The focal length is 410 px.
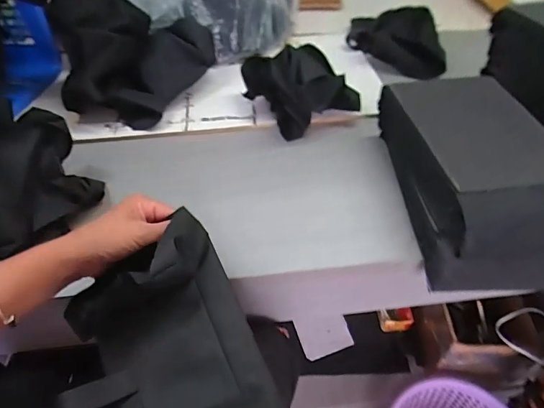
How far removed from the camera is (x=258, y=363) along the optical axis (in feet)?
1.236

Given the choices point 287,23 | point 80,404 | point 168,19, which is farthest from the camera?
point 287,23

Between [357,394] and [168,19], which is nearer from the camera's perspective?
[168,19]

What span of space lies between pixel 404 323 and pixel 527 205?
0.594 metres

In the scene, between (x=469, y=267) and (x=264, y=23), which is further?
(x=264, y=23)

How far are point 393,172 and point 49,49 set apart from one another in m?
0.659

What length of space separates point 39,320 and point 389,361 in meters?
0.736

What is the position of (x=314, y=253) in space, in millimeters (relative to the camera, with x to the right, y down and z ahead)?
(53, 61, 500)

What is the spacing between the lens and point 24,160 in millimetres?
499

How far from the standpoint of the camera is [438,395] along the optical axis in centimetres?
85.6

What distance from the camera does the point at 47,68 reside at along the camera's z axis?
74.5 cm

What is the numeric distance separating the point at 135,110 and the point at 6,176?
0.745 feet

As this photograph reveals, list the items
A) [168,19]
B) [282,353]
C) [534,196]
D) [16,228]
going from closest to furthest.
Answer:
[534,196] → [16,228] → [282,353] → [168,19]

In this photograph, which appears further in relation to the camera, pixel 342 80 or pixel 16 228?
pixel 342 80

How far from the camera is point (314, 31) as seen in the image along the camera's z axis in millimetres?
943

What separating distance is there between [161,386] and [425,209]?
35.9cm

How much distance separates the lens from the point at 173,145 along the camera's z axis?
0.651 meters

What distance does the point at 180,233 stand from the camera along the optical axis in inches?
15.39

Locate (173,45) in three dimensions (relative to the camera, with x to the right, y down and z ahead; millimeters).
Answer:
(-174, -281, 720)

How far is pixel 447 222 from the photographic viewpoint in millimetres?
453

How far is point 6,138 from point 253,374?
401 millimetres

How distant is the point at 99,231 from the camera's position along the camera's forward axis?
0.402 m

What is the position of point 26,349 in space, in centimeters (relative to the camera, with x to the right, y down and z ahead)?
(-31.5, 18.7, 52.2)
